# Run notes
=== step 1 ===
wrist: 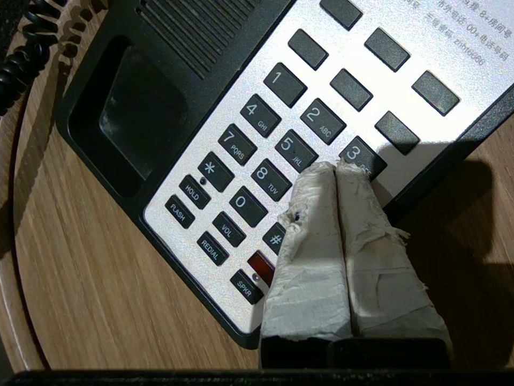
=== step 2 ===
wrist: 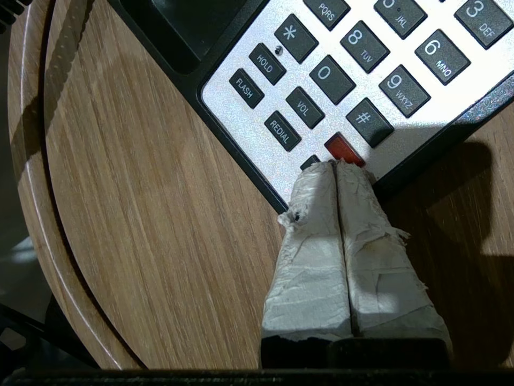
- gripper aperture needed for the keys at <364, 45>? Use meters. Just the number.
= 0.010
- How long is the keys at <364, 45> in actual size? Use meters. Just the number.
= 0.015
